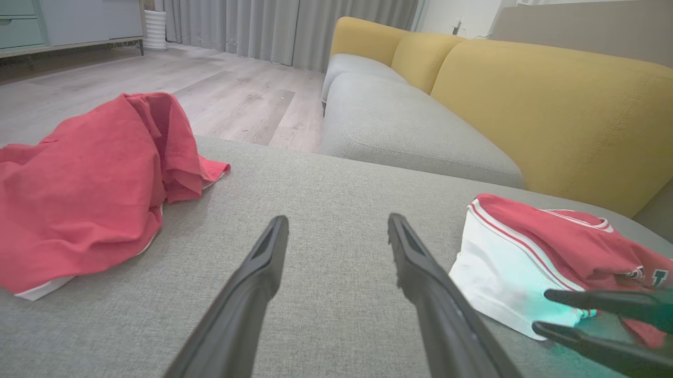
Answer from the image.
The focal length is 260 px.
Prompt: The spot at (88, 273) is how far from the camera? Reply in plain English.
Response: Roughly 17.3 cm from the viewpoint.

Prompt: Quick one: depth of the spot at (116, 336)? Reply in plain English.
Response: I'd estimate 16.0 cm.

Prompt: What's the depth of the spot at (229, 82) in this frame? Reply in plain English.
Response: It's 212.0 cm away.

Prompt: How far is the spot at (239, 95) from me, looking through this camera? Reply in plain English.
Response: It's 188.1 cm away.

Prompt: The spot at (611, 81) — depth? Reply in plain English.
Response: The camera is 58.4 cm from the spot at (611, 81).

